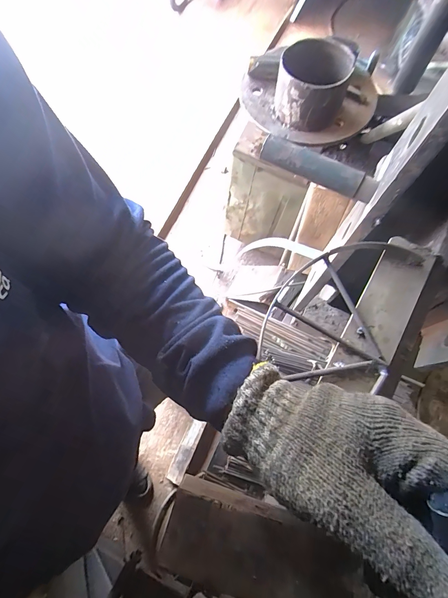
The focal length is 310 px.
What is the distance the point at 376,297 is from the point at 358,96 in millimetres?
418

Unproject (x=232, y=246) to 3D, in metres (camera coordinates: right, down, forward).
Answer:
(0.039, -0.237, 1.411)

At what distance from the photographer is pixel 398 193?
13.06 inches

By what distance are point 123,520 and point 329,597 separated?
109.7 cm

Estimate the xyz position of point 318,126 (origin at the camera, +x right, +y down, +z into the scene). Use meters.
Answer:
(0.164, -0.297, 0.542)

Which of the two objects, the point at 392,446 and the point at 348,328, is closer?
the point at 392,446

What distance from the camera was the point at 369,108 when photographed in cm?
54.0

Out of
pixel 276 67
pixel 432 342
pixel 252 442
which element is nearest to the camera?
pixel 252 442

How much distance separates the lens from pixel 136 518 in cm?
106.3

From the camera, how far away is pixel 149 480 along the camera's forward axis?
43.29 inches

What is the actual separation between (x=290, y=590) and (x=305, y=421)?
125 mm

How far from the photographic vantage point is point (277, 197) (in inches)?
40.40

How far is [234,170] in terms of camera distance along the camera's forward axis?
40.23 inches

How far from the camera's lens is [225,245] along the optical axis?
4.742 feet

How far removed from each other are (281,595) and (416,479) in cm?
12.9

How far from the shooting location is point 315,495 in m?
0.158

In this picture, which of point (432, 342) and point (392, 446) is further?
point (432, 342)

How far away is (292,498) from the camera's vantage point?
0.544 feet

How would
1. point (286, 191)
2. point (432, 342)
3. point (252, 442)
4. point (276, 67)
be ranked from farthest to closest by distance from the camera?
point (286, 191)
point (432, 342)
point (276, 67)
point (252, 442)

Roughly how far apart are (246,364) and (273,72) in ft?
1.760

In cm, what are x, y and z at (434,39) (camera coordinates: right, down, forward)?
(34.2, -42.2, 51.1)

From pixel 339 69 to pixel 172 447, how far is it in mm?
1168
